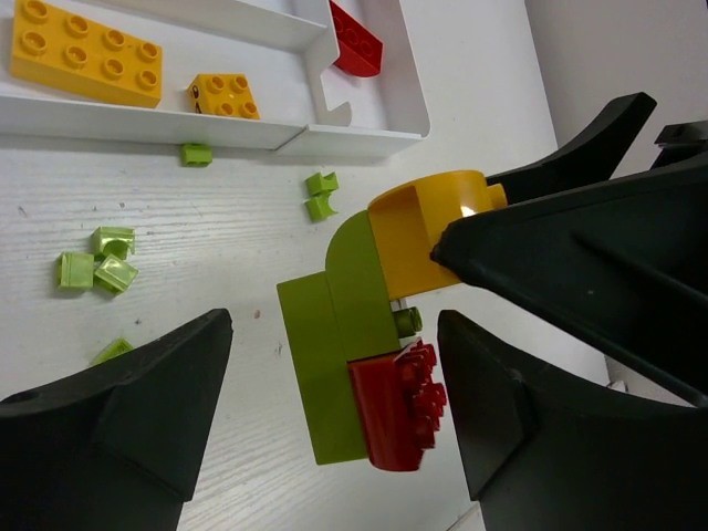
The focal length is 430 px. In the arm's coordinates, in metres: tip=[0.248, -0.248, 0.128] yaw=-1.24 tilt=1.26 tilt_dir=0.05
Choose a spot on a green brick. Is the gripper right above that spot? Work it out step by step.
Green brick: pixel (322, 366)
Going straight down, the gripper lands at: (339, 318)
Gap right in the picture ≈ -0.006 m
Gap up in the picture ≈ -0.016 m
Picture right, in the arm's axes = (cos(yaw), sin(yaw)) = (cos(-1.24), sin(-1.24)) = (0.325, -0.946)
Picture up, in the arm's axes = (-sin(yaw), cos(yaw)) = (0.946, 0.325)
Move = gap right · picture right + gap up · picture up = -0.006 · (0.325, -0.946) + (-0.016) · (0.946, 0.325) = (-0.017, 0.000) m
Goal = tip + move = (0.248, -0.248) + (-0.017, 0.000) = (0.231, -0.248) m
Distance to move = √((-0.017)² + 0.000²) = 0.017 m
Lined up (within 0.02 m)? 0.017 < 0.02, so yes
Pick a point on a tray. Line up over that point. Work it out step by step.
Tray: pixel (134, 116)
Going straight down, the gripper lands at: (339, 318)
Gap right in the picture ≈ -0.055 m
Gap up in the picture ≈ 0.105 m
Picture right, in the arm's axes = (cos(yaw), sin(yaw)) = (cos(-1.24), sin(-1.24)) = (0.325, -0.946)
Picture up, in the arm's axes = (-sin(yaw), cos(yaw)) = (0.946, 0.325)
Move = gap right · picture right + gap up · picture up = -0.055 · (0.325, -0.946) + 0.105 · (0.946, 0.325) = (0.081, 0.086) m
Goal = tip + move = (0.248, -0.248) + (0.081, 0.086) = (0.329, -0.162) m
Distance to move = √(0.081² + 0.086²) = 0.118 m
Lined up before moving (within 0.02 m)? 0.118 ≥ 0.02, so no
